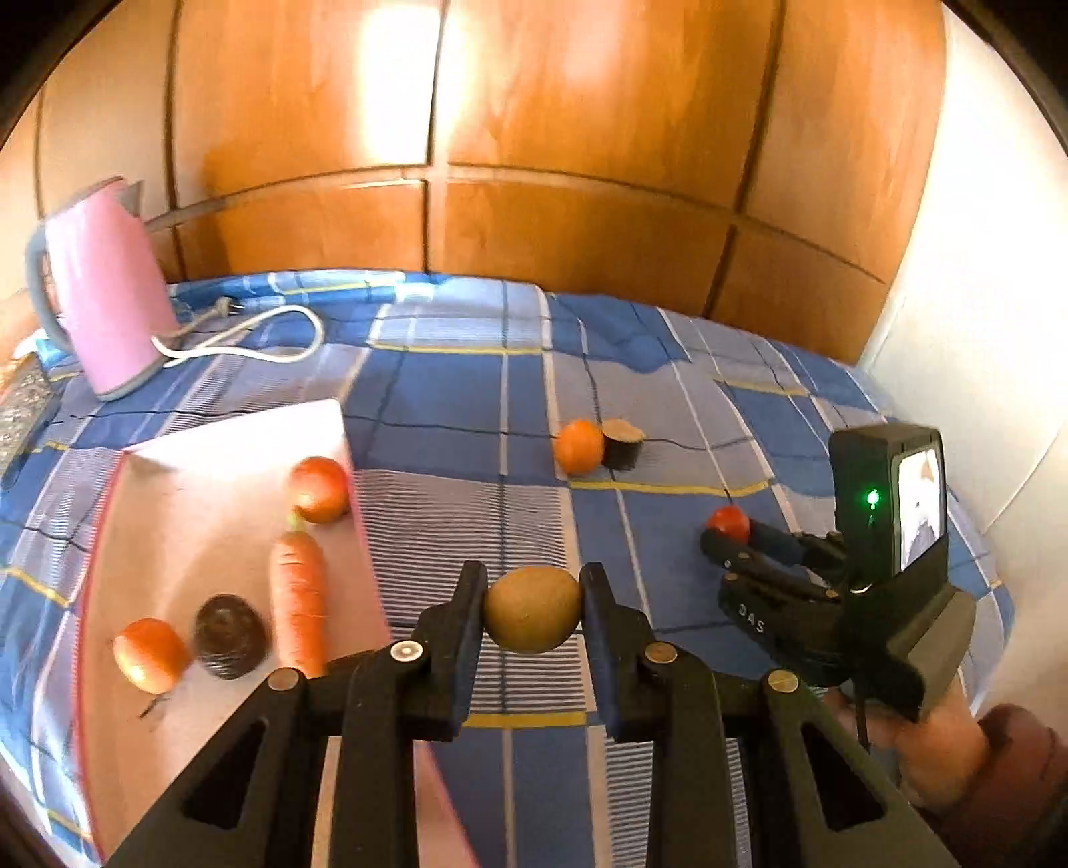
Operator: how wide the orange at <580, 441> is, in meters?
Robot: About 0.036m, judging by the image.
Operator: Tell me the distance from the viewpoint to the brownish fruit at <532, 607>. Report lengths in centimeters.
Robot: 10.3cm.
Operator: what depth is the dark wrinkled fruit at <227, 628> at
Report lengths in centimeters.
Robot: Estimated at 14.1cm.
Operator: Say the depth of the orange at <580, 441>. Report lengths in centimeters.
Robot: Maybe 27.0cm.
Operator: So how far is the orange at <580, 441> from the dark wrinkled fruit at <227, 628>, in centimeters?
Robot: Close to 23.5cm.
